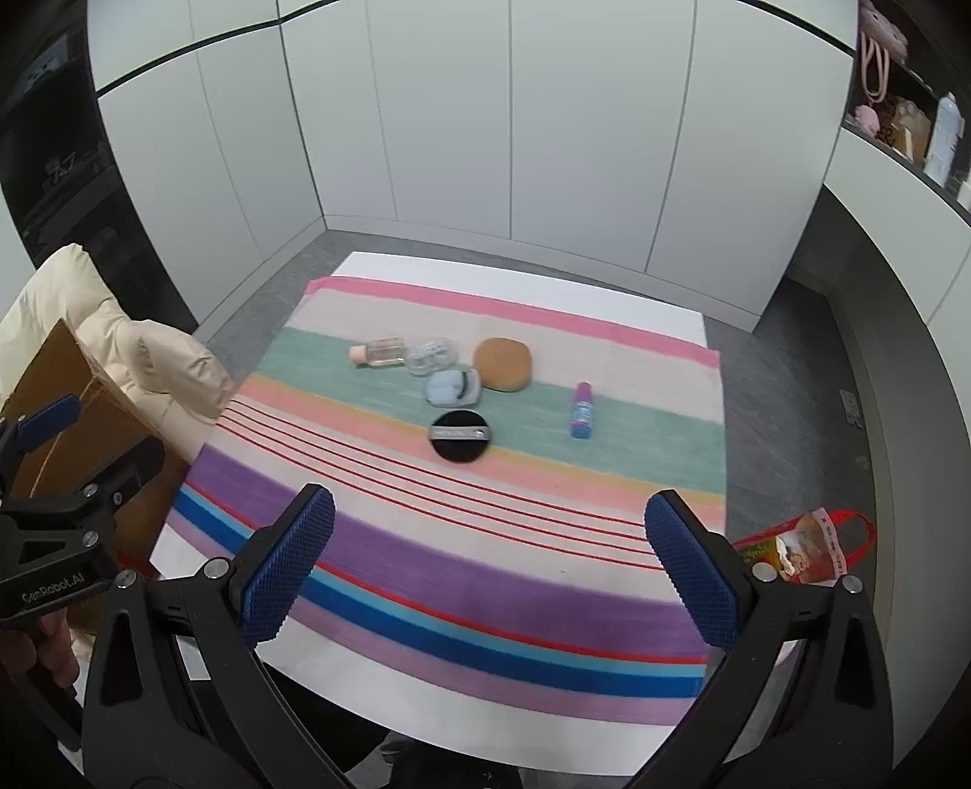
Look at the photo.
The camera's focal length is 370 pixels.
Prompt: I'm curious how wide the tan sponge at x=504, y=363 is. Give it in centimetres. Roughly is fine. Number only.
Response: 6

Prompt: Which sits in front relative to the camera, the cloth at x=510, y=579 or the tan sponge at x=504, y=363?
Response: cloth

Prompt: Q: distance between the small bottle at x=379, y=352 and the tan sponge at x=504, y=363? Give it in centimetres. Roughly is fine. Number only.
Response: 14

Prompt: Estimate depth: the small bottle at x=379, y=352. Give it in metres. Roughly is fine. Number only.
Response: 0.40

